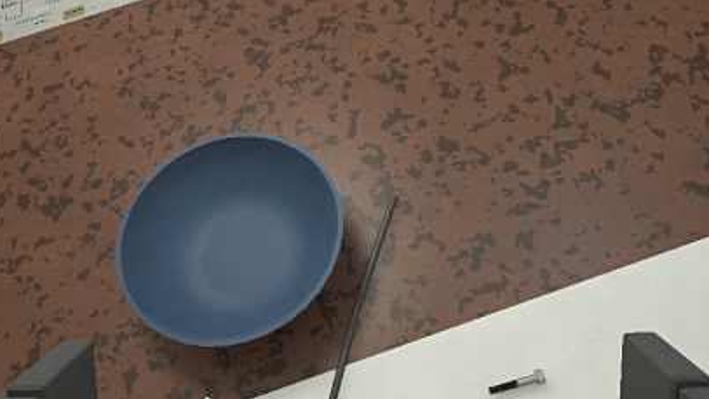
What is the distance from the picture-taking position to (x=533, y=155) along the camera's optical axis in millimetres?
455

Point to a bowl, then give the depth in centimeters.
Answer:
(229,239), 45.4 centimeters

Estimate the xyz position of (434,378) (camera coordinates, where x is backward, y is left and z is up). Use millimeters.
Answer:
(-395, -48, -107)

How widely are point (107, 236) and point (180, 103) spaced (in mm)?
119

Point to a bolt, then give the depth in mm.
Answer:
(519, 382), 381 mm

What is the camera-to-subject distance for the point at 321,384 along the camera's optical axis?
1.322ft

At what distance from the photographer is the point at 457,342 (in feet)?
1.322

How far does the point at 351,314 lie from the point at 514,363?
4.10 inches

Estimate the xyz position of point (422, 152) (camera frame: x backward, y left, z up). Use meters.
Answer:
(-0.469, -0.048, 0.033)

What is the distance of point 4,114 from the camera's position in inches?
21.38

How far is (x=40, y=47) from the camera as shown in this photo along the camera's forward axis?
573 millimetres

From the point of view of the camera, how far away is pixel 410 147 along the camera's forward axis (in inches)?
18.60

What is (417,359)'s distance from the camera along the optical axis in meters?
0.401

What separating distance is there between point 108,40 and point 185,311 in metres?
0.271

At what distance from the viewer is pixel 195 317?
420 millimetres
